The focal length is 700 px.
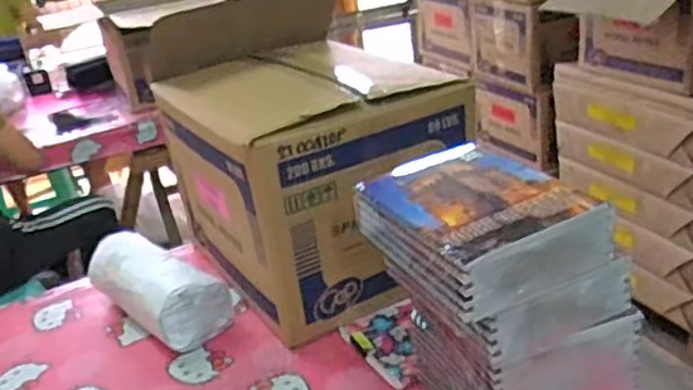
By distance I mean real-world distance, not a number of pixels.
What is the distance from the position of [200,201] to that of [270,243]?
0.261 metres

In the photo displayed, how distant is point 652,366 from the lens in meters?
2.039

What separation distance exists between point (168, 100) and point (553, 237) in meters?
0.670

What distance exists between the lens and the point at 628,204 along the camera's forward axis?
2.034 meters

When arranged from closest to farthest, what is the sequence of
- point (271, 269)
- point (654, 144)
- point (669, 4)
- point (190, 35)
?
point (271, 269)
point (190, 35)
point (669, 4)
point (654, 144)

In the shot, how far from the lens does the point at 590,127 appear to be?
2.088m

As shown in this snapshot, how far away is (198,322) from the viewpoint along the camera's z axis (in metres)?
0.974

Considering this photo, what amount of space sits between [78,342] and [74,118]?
1.264m

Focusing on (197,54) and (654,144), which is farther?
(654,144)

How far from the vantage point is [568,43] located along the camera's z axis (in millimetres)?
2045

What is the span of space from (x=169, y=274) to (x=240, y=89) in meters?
0.277

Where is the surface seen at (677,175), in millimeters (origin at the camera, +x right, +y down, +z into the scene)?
(858, -51, 1824)

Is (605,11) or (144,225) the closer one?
(605,11)

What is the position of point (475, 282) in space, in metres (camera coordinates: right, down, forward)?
(0.103, 0.070, 0.562)

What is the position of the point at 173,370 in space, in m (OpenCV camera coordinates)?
(-0.232, 0.236, 0.943)

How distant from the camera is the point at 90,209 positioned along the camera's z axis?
6.493ft

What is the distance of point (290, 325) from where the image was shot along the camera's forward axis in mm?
939

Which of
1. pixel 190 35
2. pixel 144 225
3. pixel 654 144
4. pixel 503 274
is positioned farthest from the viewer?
pixel 144 225

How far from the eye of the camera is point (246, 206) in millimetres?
904

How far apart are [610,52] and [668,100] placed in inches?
9.05

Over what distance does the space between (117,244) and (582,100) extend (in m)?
1.482

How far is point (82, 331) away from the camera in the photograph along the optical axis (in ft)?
3.463
